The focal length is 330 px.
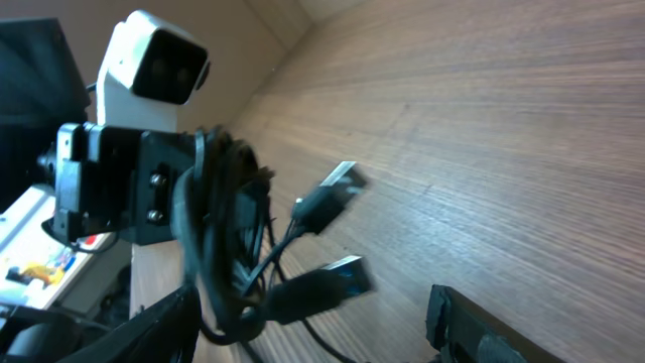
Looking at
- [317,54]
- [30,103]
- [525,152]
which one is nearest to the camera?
[30,103]

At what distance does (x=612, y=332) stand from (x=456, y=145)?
175mm

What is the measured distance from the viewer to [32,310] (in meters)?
0.345

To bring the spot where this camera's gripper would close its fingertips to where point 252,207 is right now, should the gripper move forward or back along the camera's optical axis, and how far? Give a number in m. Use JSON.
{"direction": "forward", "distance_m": 0.073}

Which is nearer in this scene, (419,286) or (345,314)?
(419,286)

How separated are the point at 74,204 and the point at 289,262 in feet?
0.742

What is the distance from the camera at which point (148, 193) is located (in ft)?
0.602

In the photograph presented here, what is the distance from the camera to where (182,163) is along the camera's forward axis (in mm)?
178

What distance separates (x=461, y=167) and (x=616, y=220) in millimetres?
111

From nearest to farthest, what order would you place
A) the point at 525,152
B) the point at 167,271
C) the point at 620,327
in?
the point at 620,327, the point at 525,152, the point at 167,271

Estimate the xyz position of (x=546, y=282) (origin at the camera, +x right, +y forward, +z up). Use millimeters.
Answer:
(132, 187, -59)

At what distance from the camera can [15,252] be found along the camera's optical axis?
1677mm

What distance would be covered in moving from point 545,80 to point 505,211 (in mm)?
128

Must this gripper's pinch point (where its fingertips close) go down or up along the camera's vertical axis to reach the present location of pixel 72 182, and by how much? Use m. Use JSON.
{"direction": "up", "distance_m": 0.034}

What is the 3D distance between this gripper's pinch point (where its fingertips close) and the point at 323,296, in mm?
16

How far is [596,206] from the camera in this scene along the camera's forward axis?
19.3 cm

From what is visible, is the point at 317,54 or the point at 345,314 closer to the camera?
the point at 345,314

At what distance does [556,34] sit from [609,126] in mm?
125

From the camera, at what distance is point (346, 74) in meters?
0.558

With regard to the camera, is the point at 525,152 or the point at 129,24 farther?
the point at 525,152

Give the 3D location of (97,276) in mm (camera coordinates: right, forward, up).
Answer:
(-1267, 1848, -547)

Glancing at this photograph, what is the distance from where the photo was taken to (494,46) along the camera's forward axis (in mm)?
340

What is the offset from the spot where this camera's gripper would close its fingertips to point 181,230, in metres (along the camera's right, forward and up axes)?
(-0.043, 0.008, 0.019)

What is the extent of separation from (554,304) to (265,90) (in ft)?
2.561

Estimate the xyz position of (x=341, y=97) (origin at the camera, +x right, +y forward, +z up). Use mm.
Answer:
(35, 519, 133)

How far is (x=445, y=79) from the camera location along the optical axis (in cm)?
36.5

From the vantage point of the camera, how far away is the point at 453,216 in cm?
25.5
